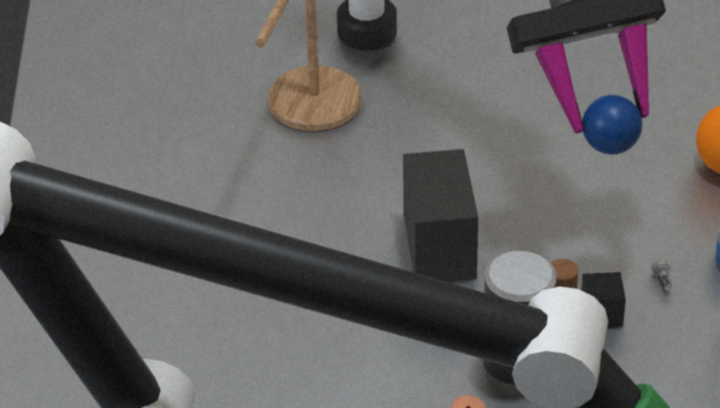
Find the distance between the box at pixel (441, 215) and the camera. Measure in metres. Approx. 1.98 m.
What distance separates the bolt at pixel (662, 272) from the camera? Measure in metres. Approx. 2.02 m.
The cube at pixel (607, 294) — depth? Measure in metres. Approx. 1.96 m.
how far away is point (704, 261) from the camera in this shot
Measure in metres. Approx. 2.05 m.
